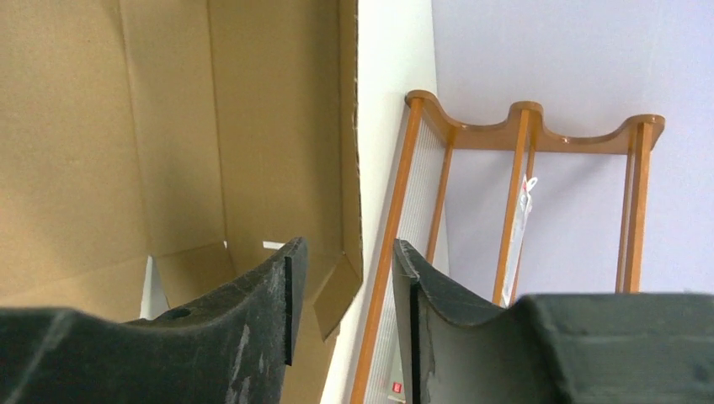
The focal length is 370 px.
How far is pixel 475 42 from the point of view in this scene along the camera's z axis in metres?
0.56

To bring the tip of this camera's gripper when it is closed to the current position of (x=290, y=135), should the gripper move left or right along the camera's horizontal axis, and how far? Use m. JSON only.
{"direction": "left", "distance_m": 0.039}

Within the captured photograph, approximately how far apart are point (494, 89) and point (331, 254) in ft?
1.56

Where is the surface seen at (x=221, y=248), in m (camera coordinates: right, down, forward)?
(-0.105, 0.036, 0.269)

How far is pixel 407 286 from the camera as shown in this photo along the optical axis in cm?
9.9

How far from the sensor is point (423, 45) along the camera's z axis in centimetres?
55.5

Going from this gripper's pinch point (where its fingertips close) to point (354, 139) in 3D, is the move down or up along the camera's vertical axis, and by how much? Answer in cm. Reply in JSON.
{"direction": "up", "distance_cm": 5.3}

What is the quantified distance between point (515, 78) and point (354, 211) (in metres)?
0.46

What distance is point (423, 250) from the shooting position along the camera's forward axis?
60.1cm

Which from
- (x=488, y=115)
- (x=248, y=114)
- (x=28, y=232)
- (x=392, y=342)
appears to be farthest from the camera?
(x=488, y=115)

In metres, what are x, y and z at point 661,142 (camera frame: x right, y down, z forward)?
(0.420, -0.081, 0.509)

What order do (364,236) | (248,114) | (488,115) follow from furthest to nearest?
(488,115), (364,236), (248,114)

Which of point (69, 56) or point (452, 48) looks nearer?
point (69, 56)

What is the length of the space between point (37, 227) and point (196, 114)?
0.353 feet

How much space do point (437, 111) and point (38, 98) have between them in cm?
45.1

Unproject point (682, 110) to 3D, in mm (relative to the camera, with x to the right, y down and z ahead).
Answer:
(425, -120, 482)

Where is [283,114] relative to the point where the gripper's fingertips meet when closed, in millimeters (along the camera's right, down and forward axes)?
(-44, -72, 77)

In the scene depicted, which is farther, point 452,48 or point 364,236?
point 452,48

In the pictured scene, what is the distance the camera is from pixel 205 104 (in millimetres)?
247

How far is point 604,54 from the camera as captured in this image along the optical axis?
49.5cm

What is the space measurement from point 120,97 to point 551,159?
1.940ft

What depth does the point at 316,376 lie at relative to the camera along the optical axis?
222mm

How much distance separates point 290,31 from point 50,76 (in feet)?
0.40

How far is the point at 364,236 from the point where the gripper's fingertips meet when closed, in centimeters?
31.0

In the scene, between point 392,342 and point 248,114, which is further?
point 392,342

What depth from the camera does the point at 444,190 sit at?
0.64 m

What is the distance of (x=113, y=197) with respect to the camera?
0.665 ft
